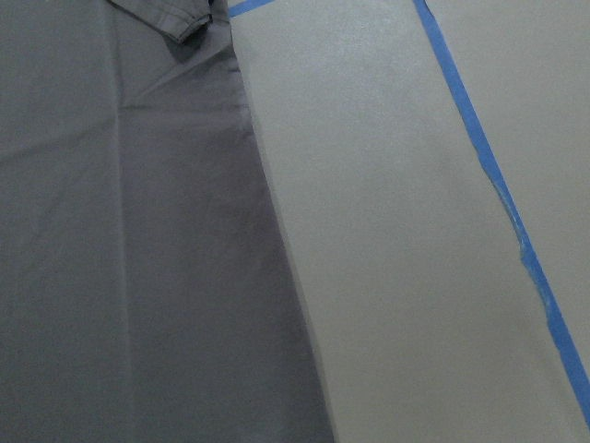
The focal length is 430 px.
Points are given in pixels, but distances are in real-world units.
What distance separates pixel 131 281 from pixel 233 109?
5.90 inches

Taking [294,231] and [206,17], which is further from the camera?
[206,17]

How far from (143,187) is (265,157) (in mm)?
98

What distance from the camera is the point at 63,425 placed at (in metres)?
0.30

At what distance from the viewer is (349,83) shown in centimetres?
31.6

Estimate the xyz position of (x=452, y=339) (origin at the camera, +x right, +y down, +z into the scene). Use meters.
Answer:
(0.096, 0.073, 0.263)

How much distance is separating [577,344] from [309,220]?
17.9 cm

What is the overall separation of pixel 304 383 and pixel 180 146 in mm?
196

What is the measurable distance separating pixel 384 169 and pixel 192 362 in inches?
7.35

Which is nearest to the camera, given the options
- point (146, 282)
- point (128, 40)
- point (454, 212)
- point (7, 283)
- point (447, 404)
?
point (447, 404)

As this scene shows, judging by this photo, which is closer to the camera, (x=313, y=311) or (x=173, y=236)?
(x=313, y=311)

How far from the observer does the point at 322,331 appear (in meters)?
0.28

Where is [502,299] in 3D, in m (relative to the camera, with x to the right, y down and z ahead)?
(0.127, 0.049, 0.262)

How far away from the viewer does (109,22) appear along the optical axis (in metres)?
0.37

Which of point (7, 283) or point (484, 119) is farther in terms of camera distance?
point (7, 283)

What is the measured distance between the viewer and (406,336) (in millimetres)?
269

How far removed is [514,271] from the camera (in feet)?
0.87

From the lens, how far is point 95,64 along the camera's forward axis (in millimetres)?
366

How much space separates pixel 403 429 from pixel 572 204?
17.5cm

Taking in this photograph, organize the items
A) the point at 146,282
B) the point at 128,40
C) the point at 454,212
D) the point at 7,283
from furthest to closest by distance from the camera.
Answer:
the point at 128,40
the point at 7,283
the point at 146,282
the point at 454,212

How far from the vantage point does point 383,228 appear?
0.942 feet

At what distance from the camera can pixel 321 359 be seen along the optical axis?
276 millimetres

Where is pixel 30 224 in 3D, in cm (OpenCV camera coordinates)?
(-21.2, 0.4, 34.1)
